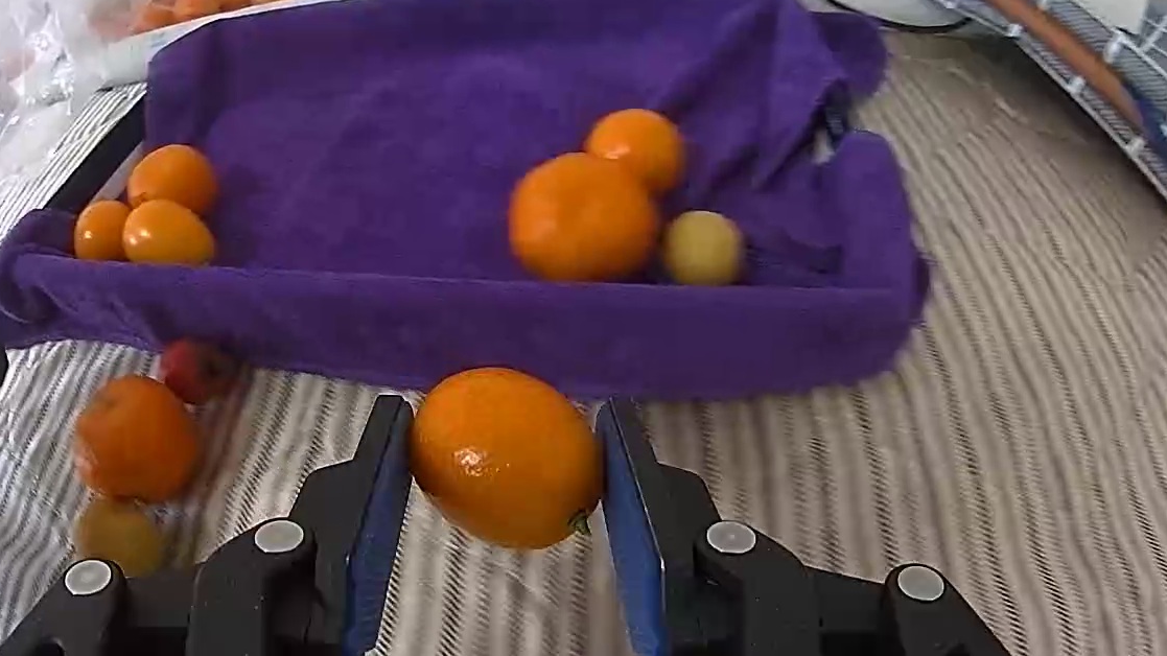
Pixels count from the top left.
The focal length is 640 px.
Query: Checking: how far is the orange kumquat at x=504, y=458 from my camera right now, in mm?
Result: I'd estimate 102 millimeters.
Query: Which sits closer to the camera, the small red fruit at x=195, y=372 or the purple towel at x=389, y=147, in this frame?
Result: The small red fruit is closer.
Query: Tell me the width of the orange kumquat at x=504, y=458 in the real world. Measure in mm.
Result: My estimate is 36 millimeters.
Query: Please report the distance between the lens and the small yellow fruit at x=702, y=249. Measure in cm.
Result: Roughly 17.6 centimeters.
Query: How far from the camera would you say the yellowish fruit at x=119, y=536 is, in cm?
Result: Maybe 14.0 centimeters.
